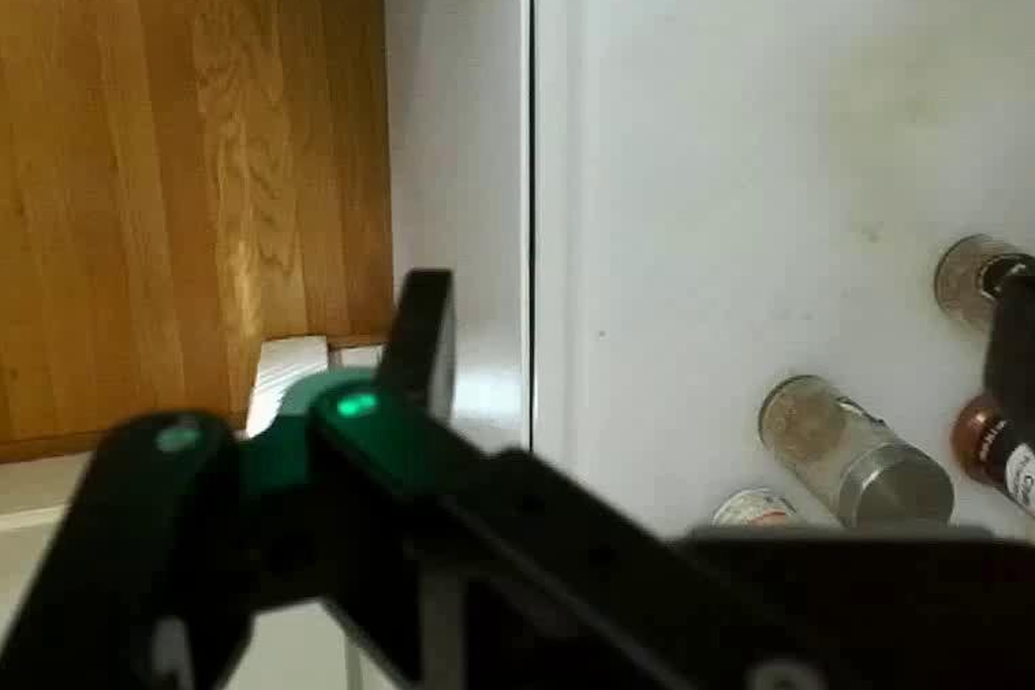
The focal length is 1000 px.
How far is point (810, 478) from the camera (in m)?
0.45
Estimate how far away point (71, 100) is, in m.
1.61
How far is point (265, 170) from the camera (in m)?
1.70
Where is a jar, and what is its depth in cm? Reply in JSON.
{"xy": [859, 467], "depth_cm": 42.6}
